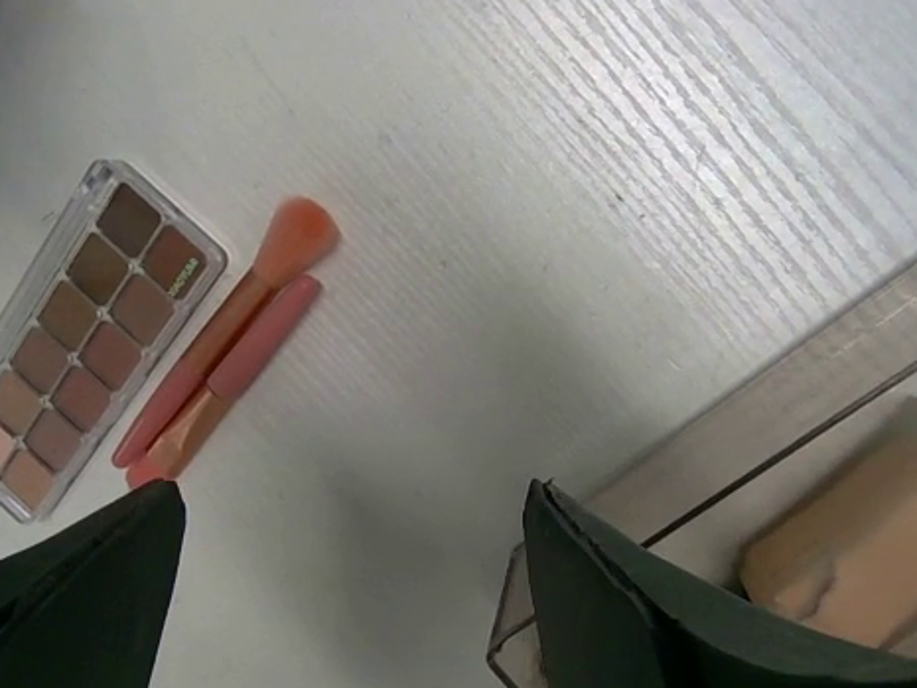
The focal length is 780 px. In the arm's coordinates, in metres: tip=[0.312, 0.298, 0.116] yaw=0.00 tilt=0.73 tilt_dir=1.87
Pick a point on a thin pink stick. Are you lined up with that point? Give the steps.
Thin pink stick: at (227, 363)
Going straight down, the gripper lands at: (445, 408)
Error right in the picture ≈ -0.070 m
Error up in the picture ≈ 0.012 m
Picture right, in the arm's axes = (cos(yaw), sin(yaw)) = (cos(0.00), sin(0.00)) = (1.000, 0.000)
Picture up, in the arm's axes = (-sin(yaw), cos(yaw)) = (0.000, 1.000)
Move = error right * picture right + error up * picture up = -0.070 * (1.000, 0.000) + 0.012 * (0.000, 1.000) = (-0.070, 0.012) m
Goal = tip + move = (0.312, 0.298) + (-0.070, 0.012) = (0.242, 0.310) m
Length of the move = sqrt((-0.070)^2 + 0.012^2) = 0.071 m
Lined up (within 0.02 m)? 0.071 >= 0.02, so no
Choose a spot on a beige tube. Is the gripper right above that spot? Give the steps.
Beige tube: at (898, 541)
Going straight down, the gripper lands at: (445, 408)
Error right in the picture ≈ 0.120 m
Error up in the picture ≈ -0.021 m
Picture right, in the arm's axes = (cos(yaw), sin(yaw)) = (cos(0.00), sin(0.00)) = (1.000, 0.000)
Picture up, in the arm's axes = (-sin(yaw), cos(yaw)) = (0.000, 1.000)
Move = error right * picture right + error up * picture up = 0.120 * (1.000, 0.000) + (-0.021) * (0.000, 1.000) = (0.120, -0.021) m
Goal = tip + move = (0.312, 0.298) + (0.120, -0.021) = (0.432, 0.277) m
Length of the move = sqrt(0.120^2 + (-0.021)^2) = 0.122 m
Lined up (within 0.02 m)? 0.122 >= 0.02, so no
